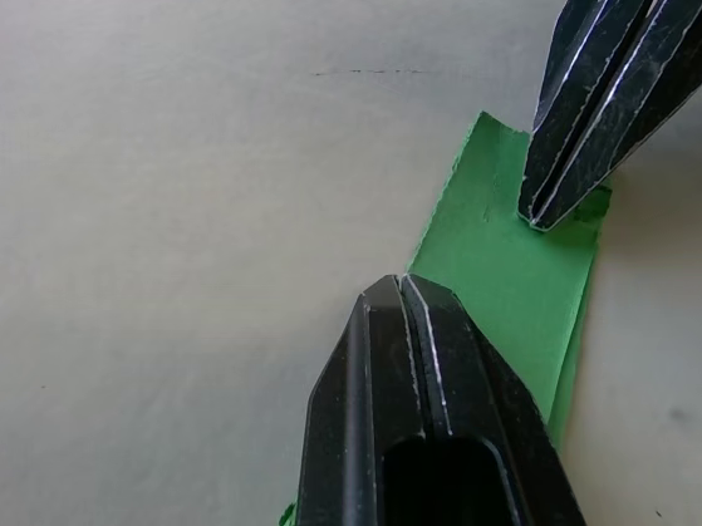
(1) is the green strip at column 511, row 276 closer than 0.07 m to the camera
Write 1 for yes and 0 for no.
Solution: 0
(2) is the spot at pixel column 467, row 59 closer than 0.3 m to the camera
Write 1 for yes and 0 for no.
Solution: 1
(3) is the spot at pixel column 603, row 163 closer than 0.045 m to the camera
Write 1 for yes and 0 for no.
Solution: 0
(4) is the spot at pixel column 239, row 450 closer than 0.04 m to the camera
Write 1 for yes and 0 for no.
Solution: 0
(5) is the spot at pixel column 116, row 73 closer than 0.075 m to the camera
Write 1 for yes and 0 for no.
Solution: 0
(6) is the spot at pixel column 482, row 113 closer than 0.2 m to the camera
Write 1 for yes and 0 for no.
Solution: 1
